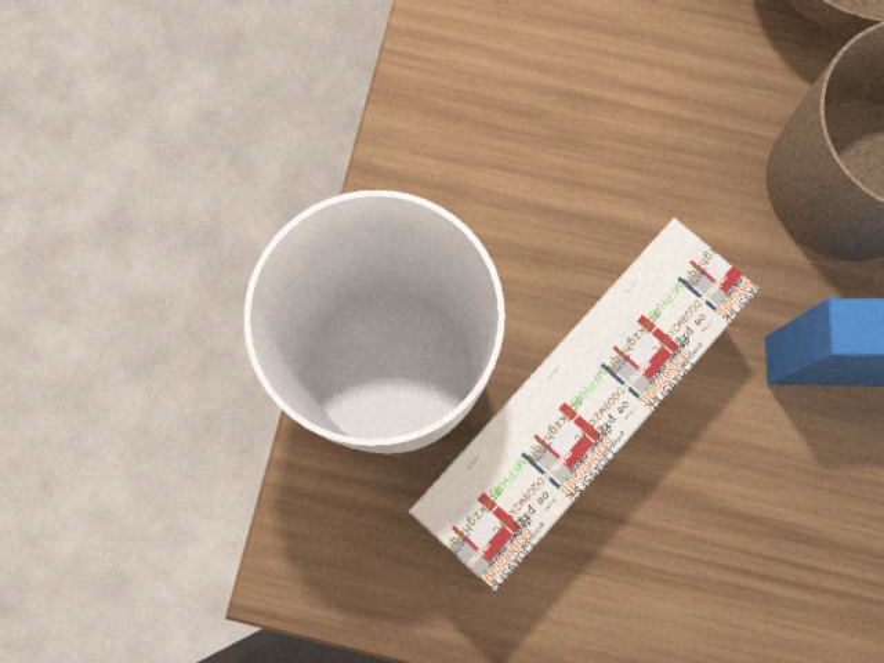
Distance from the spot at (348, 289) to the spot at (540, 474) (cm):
12.9
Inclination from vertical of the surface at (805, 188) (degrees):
2
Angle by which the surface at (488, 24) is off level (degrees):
0
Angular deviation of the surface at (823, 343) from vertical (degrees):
1
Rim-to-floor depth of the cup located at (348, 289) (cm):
12.8
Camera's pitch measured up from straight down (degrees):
11
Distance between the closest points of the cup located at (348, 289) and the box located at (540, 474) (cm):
0.9
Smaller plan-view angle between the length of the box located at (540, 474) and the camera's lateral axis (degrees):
48
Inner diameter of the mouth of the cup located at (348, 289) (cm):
9.0
